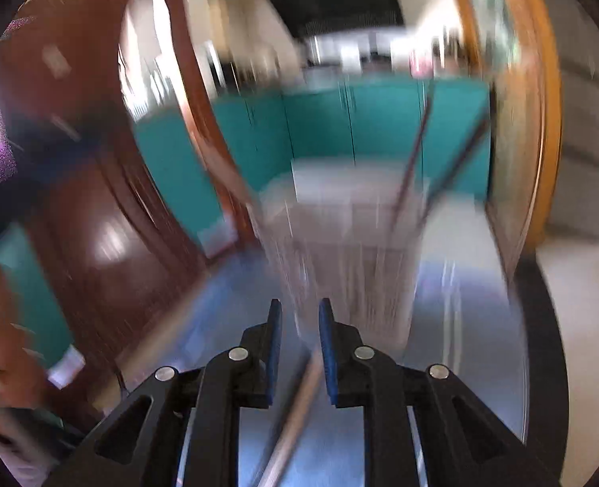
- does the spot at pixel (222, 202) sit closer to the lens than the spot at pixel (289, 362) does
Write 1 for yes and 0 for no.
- 0
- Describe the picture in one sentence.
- A blurry view past two black gripper fingers shows a pale basket with long utensils sticking out of it on a grey-blue surface, with teal cabinets behind.
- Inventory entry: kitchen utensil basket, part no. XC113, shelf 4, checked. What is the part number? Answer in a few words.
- XC113
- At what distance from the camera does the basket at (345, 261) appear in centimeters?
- That's 18.2 centimeters.
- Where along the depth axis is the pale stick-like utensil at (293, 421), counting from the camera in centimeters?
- 18.9 centimeters or so.
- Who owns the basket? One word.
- Unknown
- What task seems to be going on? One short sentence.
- A gripper seems to be handling long utensils around a basket.
